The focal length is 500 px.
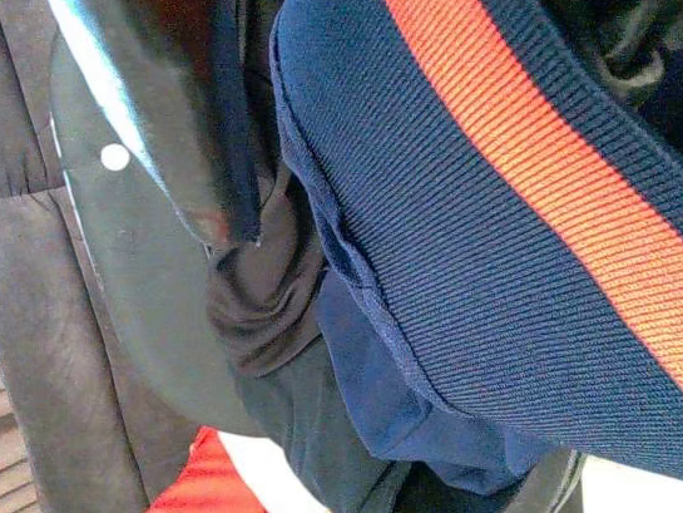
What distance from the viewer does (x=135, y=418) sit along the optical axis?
91.2 centimetres

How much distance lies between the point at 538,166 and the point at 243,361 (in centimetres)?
23.8

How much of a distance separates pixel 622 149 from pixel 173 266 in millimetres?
335

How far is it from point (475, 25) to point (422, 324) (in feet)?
0.19

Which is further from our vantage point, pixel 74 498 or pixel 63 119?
pixel 74 498

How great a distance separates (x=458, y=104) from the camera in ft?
0.24

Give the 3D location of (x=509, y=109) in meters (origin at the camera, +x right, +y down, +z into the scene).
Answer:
(0.023, -0.020, 0.069)

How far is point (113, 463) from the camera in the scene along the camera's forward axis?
91.0 centimetres

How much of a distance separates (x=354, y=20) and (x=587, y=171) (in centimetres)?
4.4

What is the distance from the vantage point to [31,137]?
0.86 meters

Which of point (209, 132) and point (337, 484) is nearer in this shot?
point (209, 132)

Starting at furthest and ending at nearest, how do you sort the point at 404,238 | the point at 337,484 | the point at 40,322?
1. the point at 40,322
2. the point at 337,484
3. the point at 404,238

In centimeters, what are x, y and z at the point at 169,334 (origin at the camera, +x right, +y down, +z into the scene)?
(-13.0, 5.8, 37.2)

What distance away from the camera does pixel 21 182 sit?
86.4cm

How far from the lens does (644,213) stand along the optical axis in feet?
0.21

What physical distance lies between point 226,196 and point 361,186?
1.18 inches

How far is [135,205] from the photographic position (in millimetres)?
356

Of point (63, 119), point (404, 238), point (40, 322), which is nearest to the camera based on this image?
point (404, 238)

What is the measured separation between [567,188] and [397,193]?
0.102ft

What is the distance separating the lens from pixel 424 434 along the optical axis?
0.578 feet

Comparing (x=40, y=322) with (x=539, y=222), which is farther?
(x=40, y=322)

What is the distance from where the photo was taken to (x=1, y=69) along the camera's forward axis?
82.8 centimetres

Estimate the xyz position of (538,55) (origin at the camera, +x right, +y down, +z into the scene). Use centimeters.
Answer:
(2.4, -2.5, 6.3)
